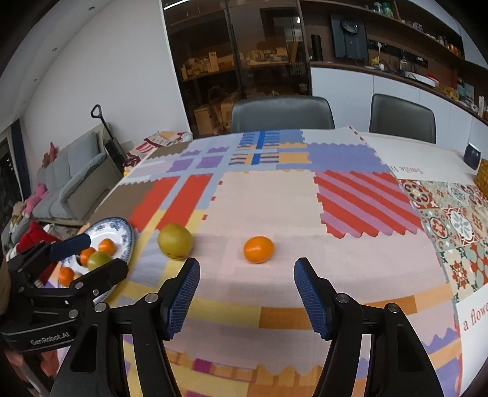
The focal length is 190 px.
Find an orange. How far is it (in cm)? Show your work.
Location: (258, 248)
Opposite edges: (243, 247), (273, 251)
Apparent size = √((273 - 243)² + (251 - 247)²) = 30 px
Physical size ≈ 3.5 cm
Depth = focal length × physical size / apparent size = 190 × 3.5 / 30 = 22.2 cm
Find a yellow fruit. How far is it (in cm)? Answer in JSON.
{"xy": [175, 240], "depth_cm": 22.2}
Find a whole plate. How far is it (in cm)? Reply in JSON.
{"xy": [116, 229], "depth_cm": 30.3}
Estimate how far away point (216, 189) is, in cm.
36.0
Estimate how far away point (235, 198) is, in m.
0.331
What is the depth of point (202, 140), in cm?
60.0
